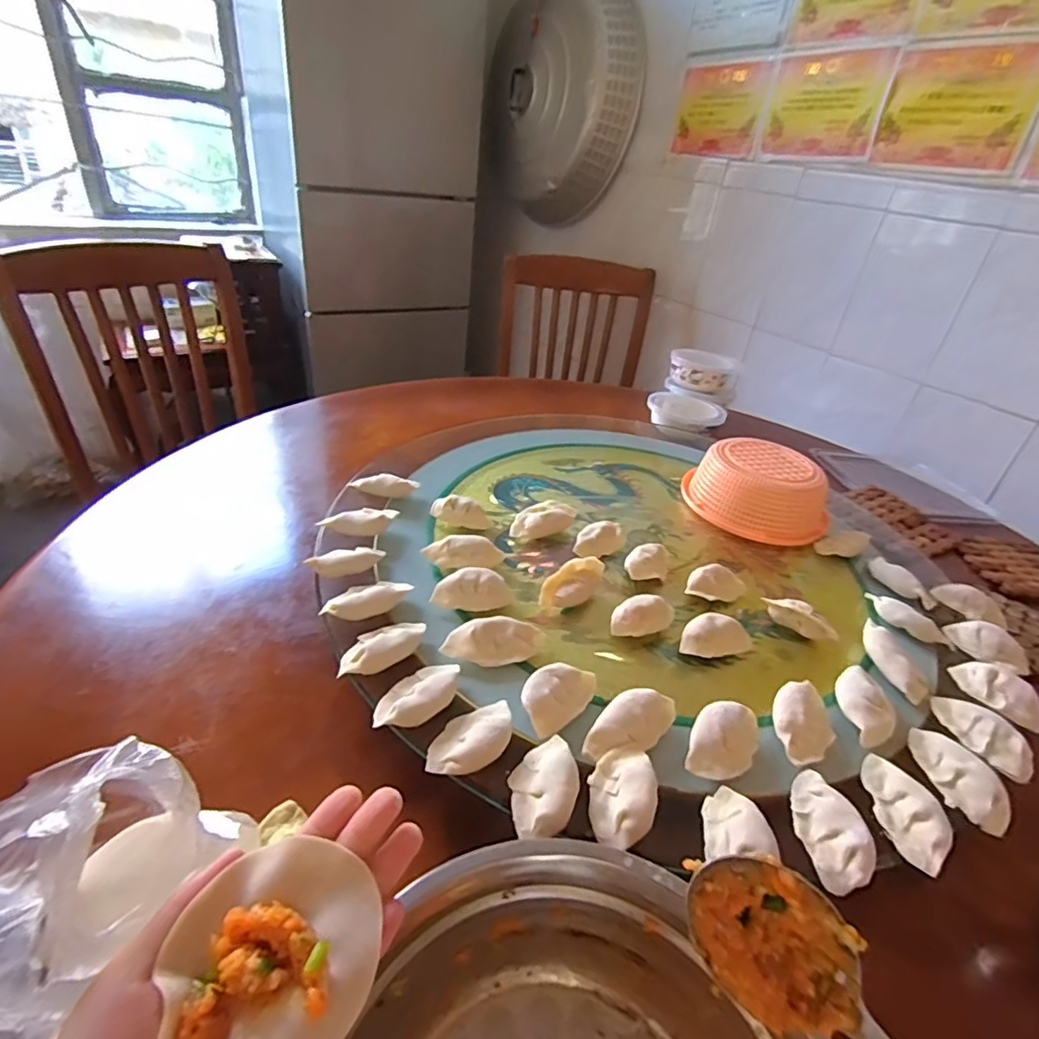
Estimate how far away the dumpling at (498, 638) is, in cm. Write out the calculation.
Endpoints: (443, 642), (543, 641)
True size: about 7.9 cm
Size in pixels = sqrt((543 - 443)^2 + (642 - 641)^2) = 100 px
Focal length: about 560 px
Distance = focal length * true size / size in pixels = 560 * 7.9 / 100 = 44.2 cm
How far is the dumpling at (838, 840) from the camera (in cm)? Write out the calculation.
Endpoints: (801, 771), (862, 888)
True size: about 8.2 cm
Size in pixels = sqrt((862 - 801)^2 + (888 - 771)^2) = 132 px
Distance = focal length * true size / size in pixels = 560 * 8.2 / 132 = 34.8 cm
